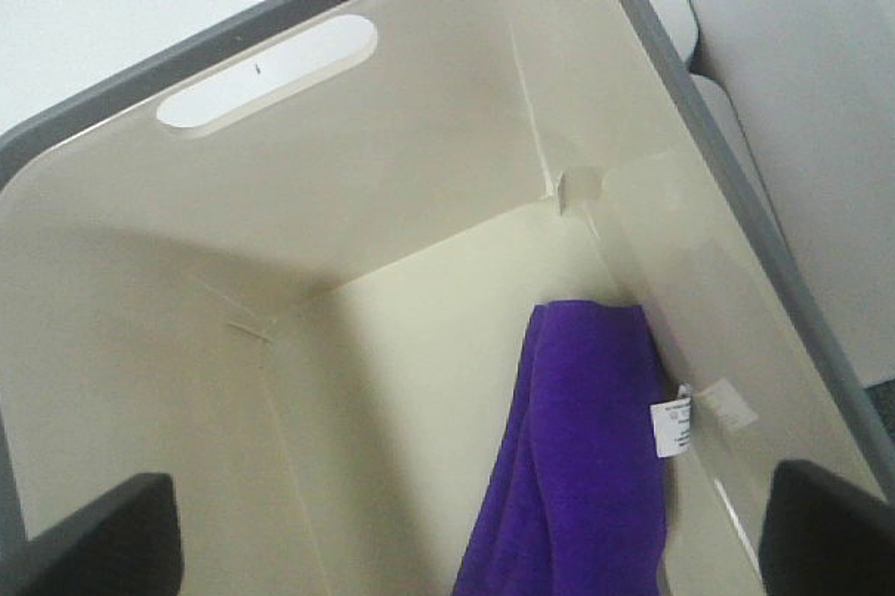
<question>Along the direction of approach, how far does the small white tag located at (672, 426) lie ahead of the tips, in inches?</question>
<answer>8.4</answer>
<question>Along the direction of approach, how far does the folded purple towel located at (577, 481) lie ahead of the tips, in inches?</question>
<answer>7.7</answer>
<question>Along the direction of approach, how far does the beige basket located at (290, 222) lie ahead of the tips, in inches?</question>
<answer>9.9</answer>
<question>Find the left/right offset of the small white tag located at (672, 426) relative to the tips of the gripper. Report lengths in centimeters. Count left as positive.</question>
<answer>-10.3</answer>
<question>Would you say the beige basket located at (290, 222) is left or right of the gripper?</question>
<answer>left</answer>
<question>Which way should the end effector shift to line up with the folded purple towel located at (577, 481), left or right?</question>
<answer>right</answer>
